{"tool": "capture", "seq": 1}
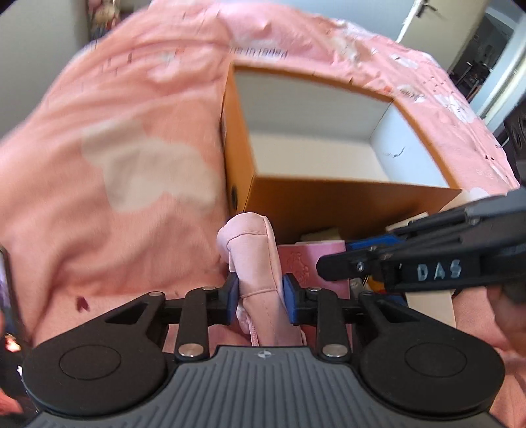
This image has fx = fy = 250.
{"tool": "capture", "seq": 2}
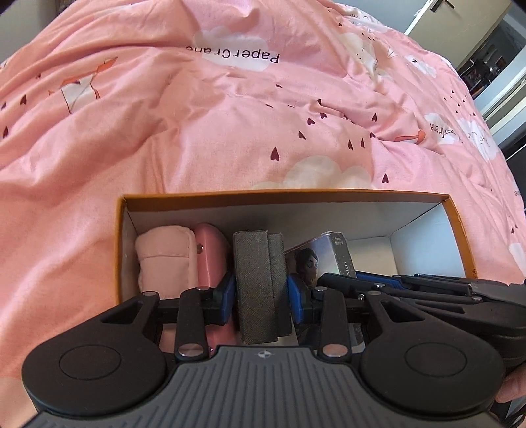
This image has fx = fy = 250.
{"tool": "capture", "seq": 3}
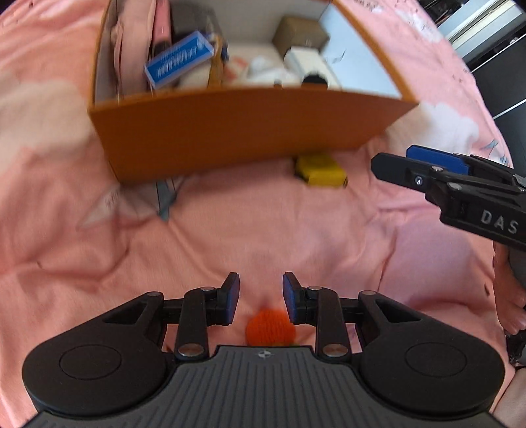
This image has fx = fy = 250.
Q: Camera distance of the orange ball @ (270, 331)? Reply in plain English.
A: That's 19 cm.
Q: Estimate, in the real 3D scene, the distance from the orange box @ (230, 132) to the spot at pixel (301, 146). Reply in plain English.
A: Close to 10 cm.
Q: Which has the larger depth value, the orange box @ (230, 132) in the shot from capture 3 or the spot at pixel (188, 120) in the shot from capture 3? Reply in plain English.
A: That would be the orange box @ (230, 132) in the shot from capture 3.
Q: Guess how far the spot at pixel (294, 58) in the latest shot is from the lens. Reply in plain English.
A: About 28 cm.
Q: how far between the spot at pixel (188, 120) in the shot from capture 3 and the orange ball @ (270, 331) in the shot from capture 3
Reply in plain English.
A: Roughly 17 cm in a straight line.
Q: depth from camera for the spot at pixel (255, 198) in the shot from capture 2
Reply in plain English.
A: About 15 cm from the camera.
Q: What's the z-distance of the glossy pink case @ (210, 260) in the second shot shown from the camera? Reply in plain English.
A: I'd say 15 cm.
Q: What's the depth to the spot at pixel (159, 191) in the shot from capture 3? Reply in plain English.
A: Its depth is about 22 cm.
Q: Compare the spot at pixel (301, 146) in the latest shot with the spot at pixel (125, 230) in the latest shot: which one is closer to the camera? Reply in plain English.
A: It looks like the spot at pixel (125, 230) in the latest shot is nearer.
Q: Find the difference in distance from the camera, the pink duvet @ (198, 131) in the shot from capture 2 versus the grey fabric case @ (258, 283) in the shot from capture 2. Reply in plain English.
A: About 10 cm further away.
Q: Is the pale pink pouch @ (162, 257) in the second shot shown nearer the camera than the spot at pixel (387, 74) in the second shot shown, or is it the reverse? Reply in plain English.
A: The pale pink pouch @ (162, 257) in the second shot shown, it seems.
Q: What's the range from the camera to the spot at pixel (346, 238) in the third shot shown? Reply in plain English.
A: It's roughly 25 cm from the lens.
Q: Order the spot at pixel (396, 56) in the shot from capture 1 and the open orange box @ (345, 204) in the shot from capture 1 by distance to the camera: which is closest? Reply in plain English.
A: The open orange box @ (345, 204) in the shot from capture 1 sits closer.
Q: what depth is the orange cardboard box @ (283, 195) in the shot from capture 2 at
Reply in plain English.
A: Estimated at 15 cm.
